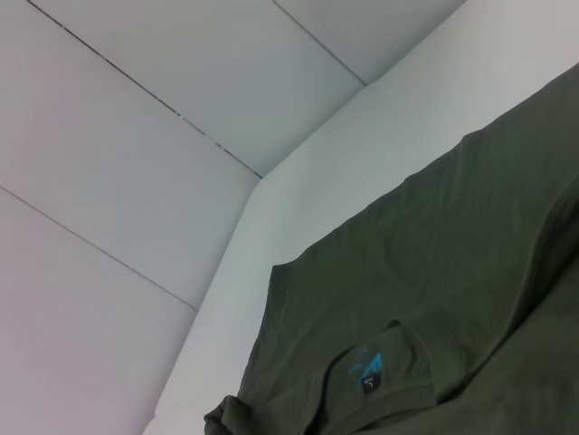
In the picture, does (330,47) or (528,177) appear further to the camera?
(330,47)

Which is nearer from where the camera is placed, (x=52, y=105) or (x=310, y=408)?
(x=310, y=408)

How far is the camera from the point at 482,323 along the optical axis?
40.6cm

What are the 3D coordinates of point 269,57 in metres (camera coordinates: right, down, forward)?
(-0.050, -0.314, 1.066)

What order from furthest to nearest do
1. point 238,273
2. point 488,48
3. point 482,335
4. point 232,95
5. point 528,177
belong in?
point 232,95 → point 238,273 → point 488,48 → point 528,177 → point 482,335

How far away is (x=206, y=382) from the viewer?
0.80m

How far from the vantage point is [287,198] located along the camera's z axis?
102.9 centimetres

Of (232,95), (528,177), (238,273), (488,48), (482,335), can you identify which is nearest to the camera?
(482,335)

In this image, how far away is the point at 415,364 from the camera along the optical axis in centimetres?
43.9

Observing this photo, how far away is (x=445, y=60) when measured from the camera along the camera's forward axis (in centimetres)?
80.0

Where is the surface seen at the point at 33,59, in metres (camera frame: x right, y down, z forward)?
(-0.510, -0.312, 1.081)

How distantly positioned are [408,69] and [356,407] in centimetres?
61.8

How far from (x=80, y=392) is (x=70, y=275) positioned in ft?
0.66

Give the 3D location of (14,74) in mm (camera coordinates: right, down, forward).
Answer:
(-530, -274, 1048)

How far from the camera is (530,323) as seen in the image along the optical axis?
37.0 centimetres

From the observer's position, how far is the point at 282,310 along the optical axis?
0.71 m

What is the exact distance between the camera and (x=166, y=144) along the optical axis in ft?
3.89

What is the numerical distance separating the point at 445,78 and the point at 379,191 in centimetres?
19.3

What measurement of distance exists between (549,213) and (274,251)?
1.869 feet

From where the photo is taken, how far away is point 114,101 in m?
1.15

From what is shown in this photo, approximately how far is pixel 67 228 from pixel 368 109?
57.7 cm

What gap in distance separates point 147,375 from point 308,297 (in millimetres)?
431

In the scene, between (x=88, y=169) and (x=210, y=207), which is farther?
(x=210, y=207)
